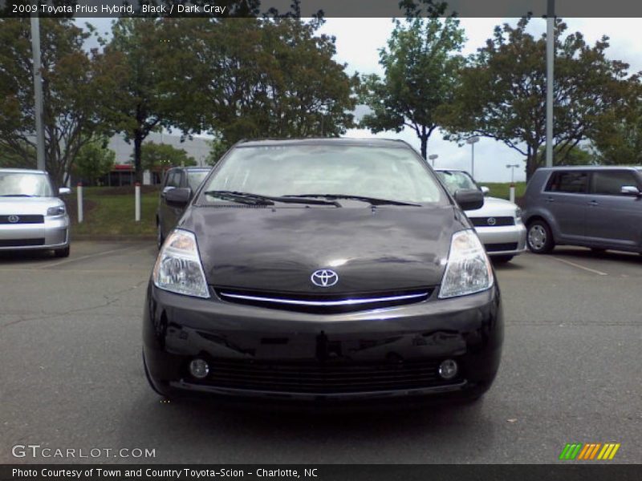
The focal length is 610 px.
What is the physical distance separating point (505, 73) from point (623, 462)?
16.5 metres

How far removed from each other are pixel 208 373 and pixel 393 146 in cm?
250

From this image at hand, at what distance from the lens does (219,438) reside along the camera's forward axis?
319cm

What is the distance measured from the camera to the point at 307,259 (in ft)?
10.2

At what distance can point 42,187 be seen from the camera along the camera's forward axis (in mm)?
11648

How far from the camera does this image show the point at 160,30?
53.8 ft

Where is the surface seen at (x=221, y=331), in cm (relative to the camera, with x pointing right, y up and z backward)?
(-47, -43, -290)

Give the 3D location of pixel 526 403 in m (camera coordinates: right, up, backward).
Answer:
(1.24, -0.98, -3.69)

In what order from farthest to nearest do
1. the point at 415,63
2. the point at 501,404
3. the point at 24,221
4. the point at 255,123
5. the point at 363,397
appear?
1. the point at 415,63
2. the point at 255,123
3. the point at 24,221
4. the point at 501,404
5. the point at 363,397

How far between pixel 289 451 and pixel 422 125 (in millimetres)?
26247

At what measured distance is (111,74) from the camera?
16609mm

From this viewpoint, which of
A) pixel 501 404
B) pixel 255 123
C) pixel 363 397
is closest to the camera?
pixel 363 397

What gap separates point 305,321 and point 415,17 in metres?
23.0

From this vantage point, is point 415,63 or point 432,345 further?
point 415,63

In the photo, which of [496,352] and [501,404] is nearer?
[496,352]

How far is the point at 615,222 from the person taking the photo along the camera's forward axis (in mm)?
10484

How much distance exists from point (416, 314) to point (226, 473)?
1.15 metres

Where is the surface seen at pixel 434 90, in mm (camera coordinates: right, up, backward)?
(4928, 6530, -26578)

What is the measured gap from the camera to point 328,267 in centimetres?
307

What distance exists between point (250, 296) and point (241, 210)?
2.82ft

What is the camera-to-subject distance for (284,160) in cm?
452

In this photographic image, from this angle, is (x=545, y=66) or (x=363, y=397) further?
(x=545, y=66)

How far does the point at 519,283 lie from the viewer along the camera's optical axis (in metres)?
8.34
